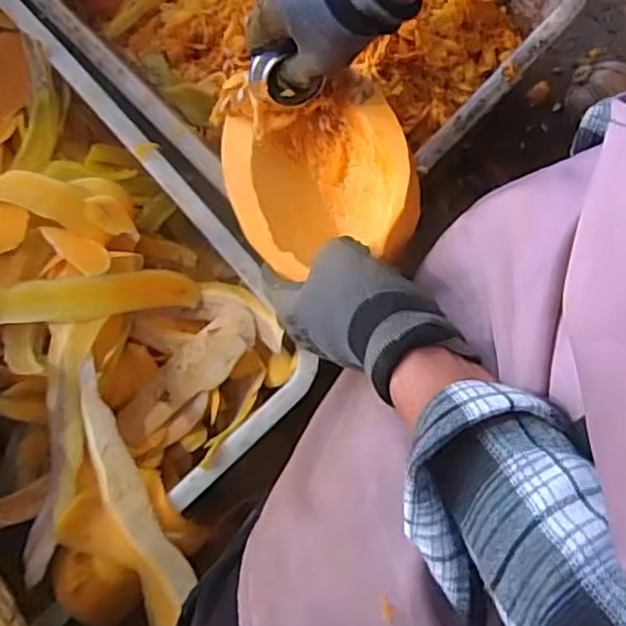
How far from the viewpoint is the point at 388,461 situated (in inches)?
14.64

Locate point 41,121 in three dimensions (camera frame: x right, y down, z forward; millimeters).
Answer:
(-218, -157, 553)

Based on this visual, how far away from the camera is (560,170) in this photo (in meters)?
0.354

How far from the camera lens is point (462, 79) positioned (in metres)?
0.614

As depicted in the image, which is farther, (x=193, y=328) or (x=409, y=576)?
(x=193, y=328)

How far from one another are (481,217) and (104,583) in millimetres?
353

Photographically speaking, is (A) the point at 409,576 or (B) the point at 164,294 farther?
(B) the point at 164,294

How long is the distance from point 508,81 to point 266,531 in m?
0.372

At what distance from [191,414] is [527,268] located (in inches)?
12.23

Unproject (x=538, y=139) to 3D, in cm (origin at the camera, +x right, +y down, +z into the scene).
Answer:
(26.9, -20.6, 74.9)

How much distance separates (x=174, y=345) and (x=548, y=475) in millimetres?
334

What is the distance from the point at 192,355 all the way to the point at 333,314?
19.9 cm

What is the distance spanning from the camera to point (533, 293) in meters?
0.345

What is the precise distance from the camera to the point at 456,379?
0.344 metres

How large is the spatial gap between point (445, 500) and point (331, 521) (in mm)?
67

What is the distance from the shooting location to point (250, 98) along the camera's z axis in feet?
1.591

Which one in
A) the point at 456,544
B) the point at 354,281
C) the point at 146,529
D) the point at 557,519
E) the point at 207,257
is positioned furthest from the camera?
the point at 207,257

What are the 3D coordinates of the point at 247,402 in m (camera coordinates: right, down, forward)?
(-0.048, 0.066, 0.541)

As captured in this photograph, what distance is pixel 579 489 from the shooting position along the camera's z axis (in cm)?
29.1

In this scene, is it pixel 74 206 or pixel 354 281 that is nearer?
pixel 354 281

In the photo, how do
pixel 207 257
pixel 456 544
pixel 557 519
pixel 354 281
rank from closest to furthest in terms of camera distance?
pixel 557 519 < pixel 456 544 < pixel 354 281 < pixel 207 257

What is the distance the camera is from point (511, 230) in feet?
1.174

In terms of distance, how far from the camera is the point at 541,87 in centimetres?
74.2
